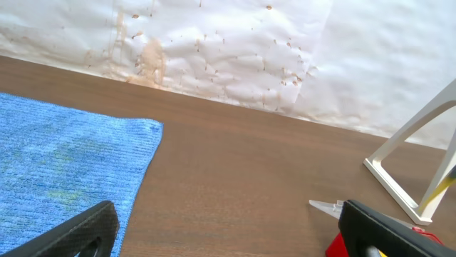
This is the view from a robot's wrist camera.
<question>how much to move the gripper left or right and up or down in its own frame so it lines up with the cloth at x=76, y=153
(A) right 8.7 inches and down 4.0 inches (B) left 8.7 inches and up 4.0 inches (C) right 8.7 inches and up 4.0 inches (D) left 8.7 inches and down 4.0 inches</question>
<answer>D</answer>
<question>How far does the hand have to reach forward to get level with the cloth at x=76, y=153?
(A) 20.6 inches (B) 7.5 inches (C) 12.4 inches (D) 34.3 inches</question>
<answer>B</answer>
